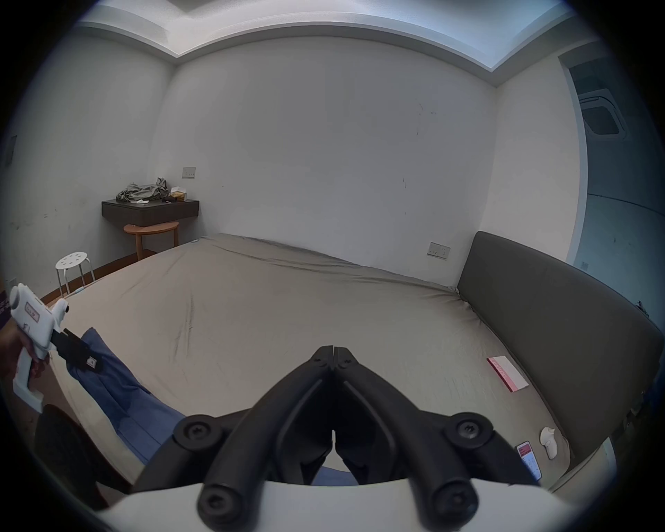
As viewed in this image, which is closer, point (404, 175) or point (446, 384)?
point (446, 384)

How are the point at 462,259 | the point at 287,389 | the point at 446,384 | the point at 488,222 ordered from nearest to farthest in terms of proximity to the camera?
the point at 287,389, the point at 446,384, the point at 488,222, the point at 462,259

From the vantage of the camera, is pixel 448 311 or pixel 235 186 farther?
pixel 235 186

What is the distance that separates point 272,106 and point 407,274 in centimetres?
166.1

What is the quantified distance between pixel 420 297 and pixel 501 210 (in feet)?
2.83

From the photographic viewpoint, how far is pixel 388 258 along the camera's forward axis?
1416mm

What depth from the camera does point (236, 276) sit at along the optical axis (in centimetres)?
87.8

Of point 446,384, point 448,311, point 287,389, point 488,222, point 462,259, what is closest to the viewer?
point 287,389

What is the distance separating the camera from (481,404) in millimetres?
403

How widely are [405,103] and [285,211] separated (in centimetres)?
120.8

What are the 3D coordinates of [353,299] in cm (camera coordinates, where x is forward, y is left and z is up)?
(93.3, -10.2, -15.8)

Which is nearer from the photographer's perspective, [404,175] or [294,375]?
[294,375]

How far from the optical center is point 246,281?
0.87m

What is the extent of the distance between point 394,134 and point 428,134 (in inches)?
10.23

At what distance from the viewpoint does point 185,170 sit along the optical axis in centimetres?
134.9

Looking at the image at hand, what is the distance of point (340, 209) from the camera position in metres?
1.34

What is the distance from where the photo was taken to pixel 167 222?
3.698 feet

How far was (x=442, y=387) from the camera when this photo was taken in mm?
486

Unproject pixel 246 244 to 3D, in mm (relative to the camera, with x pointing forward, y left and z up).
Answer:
(1332, 614, 161)

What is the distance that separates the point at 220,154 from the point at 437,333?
1912 mm

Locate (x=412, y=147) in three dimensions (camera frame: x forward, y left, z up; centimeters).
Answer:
(114.3, -55.9, 82.9)

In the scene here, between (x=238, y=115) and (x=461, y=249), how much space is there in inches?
81.57

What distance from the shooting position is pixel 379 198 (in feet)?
4.22
